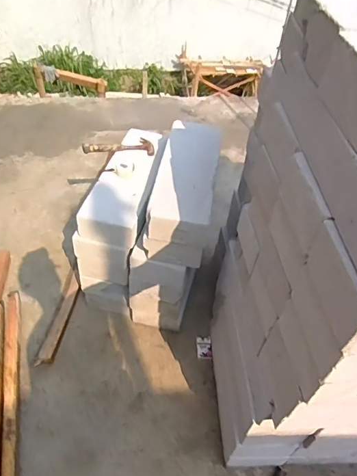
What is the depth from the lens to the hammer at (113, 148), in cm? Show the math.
Edge pixels: (82, 145), (154, 147)
Physical span across the view ~ 29.3 cm
Span in the image = sqrt((154 - 82)**2 + (147 - 145)**2) = 72 px
Focal length ~ 400 px
Depth = focal length * physical span / span in the image = 400 * 29.3 / 72 = 162.8 cm
